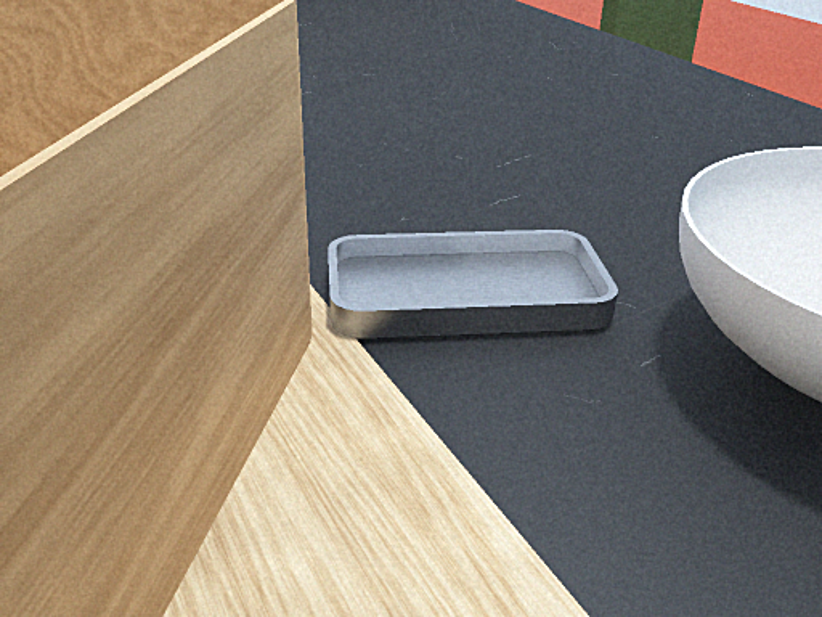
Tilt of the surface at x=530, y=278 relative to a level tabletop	0 degrees
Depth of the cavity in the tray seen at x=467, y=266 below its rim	0.8 cm
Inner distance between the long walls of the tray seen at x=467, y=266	5.2 cm
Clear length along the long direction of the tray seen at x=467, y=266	9.7 cm
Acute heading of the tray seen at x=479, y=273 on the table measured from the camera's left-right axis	6 degrees
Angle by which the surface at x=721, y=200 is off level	73 degrees
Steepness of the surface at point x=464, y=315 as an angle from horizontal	88 degrees
